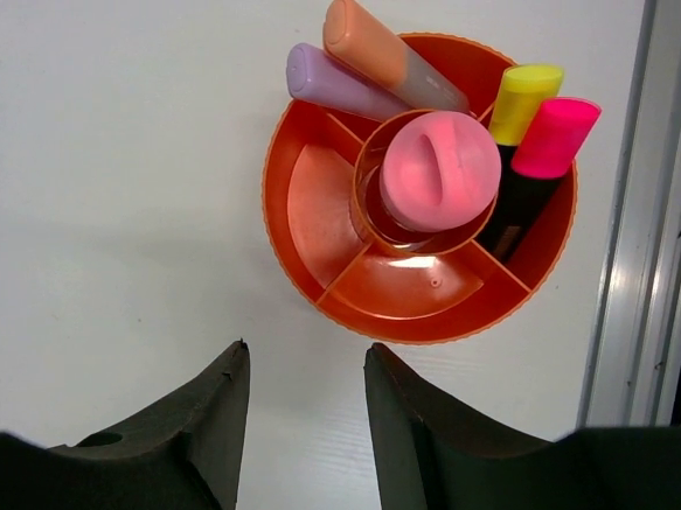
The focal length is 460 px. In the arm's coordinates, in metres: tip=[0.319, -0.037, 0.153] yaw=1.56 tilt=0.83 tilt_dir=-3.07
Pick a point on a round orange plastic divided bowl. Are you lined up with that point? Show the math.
Round orange plastic divided bowl: at (438, 288)
Where the gripper would land if it went straight down: (332, 308)
Gap right in the image ≈ 0.062 m
Gap up in the image ≈ 0.016 m
Image right, in the arm's axes = (cos(yaw), sin(yaw)) = (cos(1.56), sin(1.56)) = (0.011, 1.000)
Image up, in the arm's axes = (-sin(yaw), cos(yaw)) = (-1.000, 0.011)
Move = gap right × image right + gap up × image up = 0.062 × (0.011, 1.000) + 0.016 × (-1.000, 0.011) = (-0.015, 0.062) m
New position = tip + move = (0.319, -0.037) + (-0.015, 0.062) = (0.304, 0.025) m
Distance to move = √((-0.015)² + 0.062²) = 0.064 m
Lined up (within 0.02 m)? 0.064 ≥ 0.02, so no
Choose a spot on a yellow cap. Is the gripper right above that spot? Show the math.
Yellow cap: at (529, 84)
Where the gripper would land if it went straight down: (332, 308)
Gap right in the image ≈ 0.087 m
Gap up in the image ≈ 0.103 m
Image right, in the arm's axes = (cos(yaw), sin(yaw)) = (cos(1.56), sin(1.56)) = (0.011, 1.000)
Image up, in the arm's axes = (-sin(yaw), cos(yaw)) = (-1.000, 0.011)
Move = gap right × image right + gap up × image up = 0.087 × (0.011, 1.000) + 0.103 × (-1.000, 0.011) = (-0.102, 0.088) m
New position = tip + move = (0.319, -0.037) + (-0.102, 0.088) = (0.217, 0.051) m
Distance to move = √((-0.102)² + 0.088²) = 0.135 m
Lined up (within 0.02 m)? 0.135 ≥ 0.02, so no
